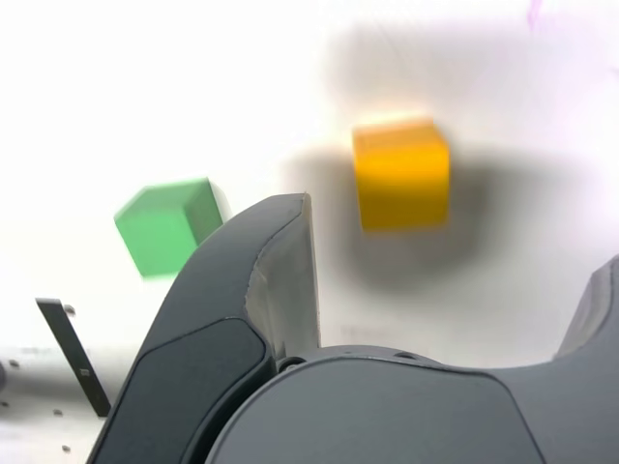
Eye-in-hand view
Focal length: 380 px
> ok so the green cube at (168, 219) and the yellow cube at (402, 157), which one is further away from the camera in this shot
green cube
> How wide is the yellow cube at (402, 157) where the fingers would close on it in m? Digits only.
0.04
> What's the depth of the black strip in this frame in m? Digits only.
0.29
